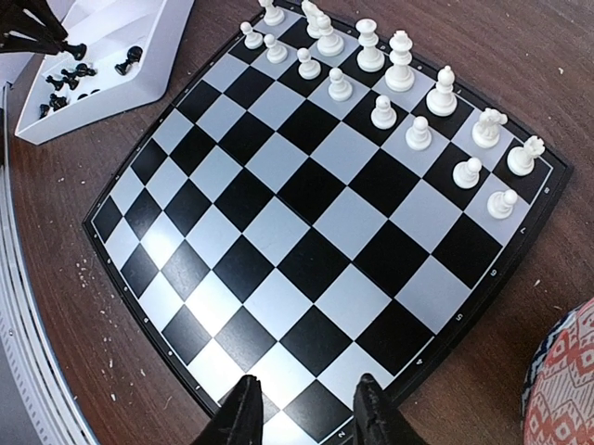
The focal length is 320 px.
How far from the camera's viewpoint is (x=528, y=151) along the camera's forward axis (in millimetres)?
138

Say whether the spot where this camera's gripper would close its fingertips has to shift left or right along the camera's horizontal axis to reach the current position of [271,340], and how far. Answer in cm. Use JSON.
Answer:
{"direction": "left", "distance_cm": 2.0}

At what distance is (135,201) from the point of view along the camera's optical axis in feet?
0.751

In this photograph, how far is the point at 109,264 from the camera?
22.4 cm

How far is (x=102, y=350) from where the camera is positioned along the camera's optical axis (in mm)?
230

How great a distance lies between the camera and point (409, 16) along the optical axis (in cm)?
21.9

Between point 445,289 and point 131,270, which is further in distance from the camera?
point 131,270

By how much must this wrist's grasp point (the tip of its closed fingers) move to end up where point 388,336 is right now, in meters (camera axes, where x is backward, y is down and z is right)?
(-0.069, 0.010, 0.046)

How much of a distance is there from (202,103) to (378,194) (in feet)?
0.508

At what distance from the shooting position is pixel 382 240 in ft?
0.569

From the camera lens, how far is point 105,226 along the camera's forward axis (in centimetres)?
23.4

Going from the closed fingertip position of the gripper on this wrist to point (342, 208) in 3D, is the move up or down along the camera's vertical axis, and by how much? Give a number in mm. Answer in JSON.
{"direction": "up", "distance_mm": 62}

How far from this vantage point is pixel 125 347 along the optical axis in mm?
224

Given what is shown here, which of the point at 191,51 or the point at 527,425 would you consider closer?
the point at 527,425

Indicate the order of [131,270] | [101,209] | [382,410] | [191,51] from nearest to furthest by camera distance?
[382,410] < [131,270] < [101,209] < [191,51]

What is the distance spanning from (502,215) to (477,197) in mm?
19

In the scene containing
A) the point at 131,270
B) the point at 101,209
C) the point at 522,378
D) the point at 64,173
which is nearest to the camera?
the point at 522,378

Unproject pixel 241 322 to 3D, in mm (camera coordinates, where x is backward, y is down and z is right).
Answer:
(-185, 63, -37)

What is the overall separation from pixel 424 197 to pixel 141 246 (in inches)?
7.87

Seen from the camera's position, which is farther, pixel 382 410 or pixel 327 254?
pixel 327 254

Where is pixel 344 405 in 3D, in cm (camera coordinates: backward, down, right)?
(-15.9, 10.7, 2.5)

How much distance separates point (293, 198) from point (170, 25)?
23.8cm

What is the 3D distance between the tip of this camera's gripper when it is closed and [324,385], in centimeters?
8.4

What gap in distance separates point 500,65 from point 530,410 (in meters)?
0.231

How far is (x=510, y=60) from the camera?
0.188 meters

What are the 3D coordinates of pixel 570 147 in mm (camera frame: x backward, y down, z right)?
(-164, -52, 192)

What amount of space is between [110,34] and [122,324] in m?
0.325
